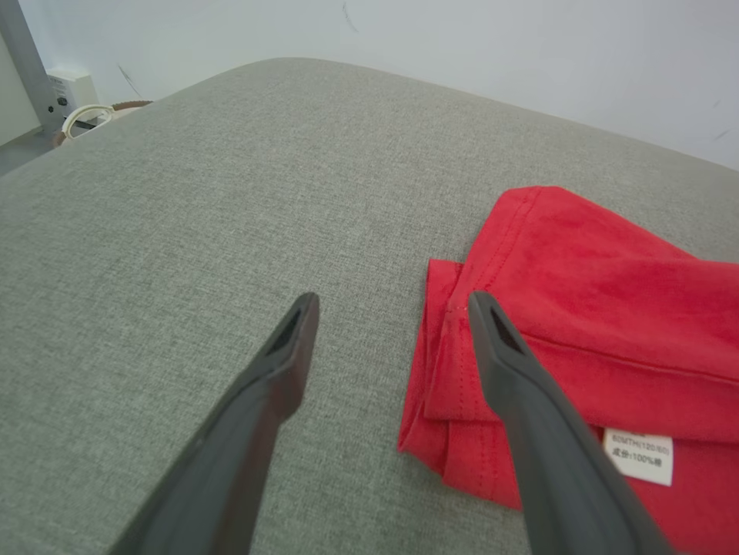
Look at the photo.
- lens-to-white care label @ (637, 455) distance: 0.12 m.
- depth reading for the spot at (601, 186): 0.25 m.
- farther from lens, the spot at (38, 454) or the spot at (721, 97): The spot at (721, 97).
